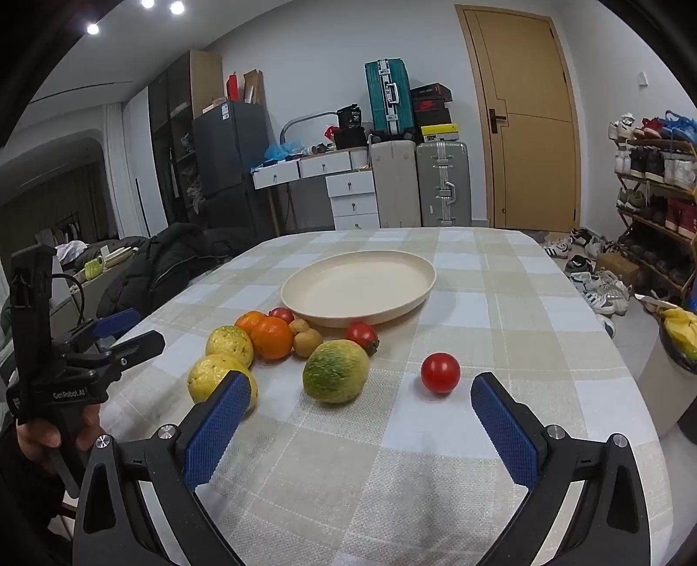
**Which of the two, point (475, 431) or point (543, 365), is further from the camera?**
Looks like point (543, 365).

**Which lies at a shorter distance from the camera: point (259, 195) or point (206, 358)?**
The closer one is point (206, 358).

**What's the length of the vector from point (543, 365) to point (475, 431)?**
roughly 9.4 centimeters

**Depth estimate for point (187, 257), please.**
76.2 centimeters from the camera.

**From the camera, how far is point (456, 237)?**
Somewhere near 52.3 centimeters.

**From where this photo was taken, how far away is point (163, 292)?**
The camera is 66.1 centimeters from point (163, 292).

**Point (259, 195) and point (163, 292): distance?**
Around 167.4 centimeters.

